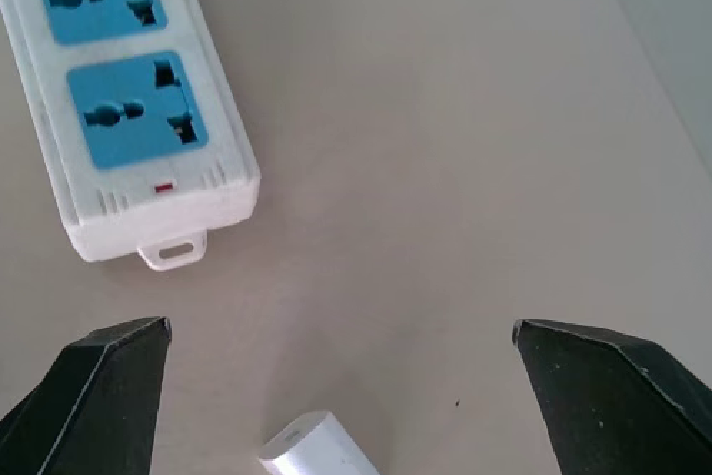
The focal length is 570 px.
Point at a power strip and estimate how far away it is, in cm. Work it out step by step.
Pixel: (149, 156)
Edge pixels: (33, 116), (220, 62)
Span in pixels = sqrt((220 - 33)^2 + (116 - 62)^2) = 195 px
True span: about 5.6 cm
Distance from the camera = focal length * true span / span in pixels = 570 * 5.6 / 195 = 16.4 cm
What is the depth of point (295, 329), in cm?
20.5
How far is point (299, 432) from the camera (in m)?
0.173
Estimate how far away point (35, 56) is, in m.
0.157
